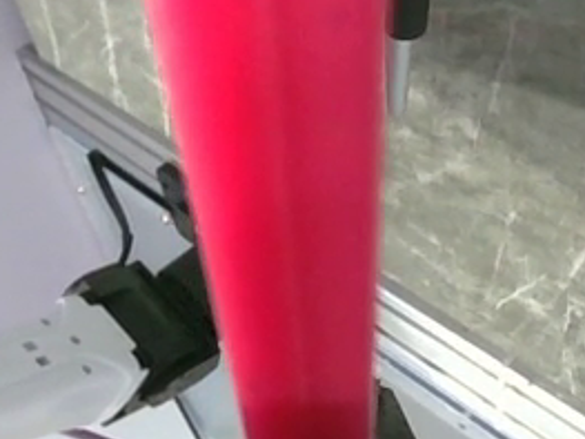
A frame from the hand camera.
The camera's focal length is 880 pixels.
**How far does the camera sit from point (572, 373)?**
41.2 centimetres

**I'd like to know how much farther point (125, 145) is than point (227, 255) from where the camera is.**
64.5 centimetres

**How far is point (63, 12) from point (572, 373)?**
43.7 centimetres

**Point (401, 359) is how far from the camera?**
54.8 centimetres

